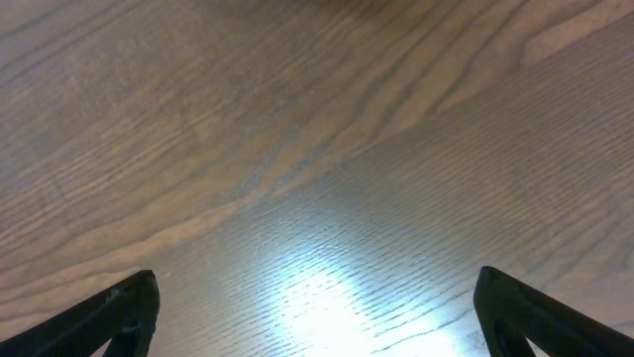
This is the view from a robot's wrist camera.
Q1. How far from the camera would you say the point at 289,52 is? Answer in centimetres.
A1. ~25.3 cm

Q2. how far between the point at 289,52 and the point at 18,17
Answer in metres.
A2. ~0.232 m

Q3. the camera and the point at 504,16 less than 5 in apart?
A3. No

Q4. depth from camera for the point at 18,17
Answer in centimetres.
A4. ~26.8 cm

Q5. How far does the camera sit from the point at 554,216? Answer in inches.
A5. ~9.9 in

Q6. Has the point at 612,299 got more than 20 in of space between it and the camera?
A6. No

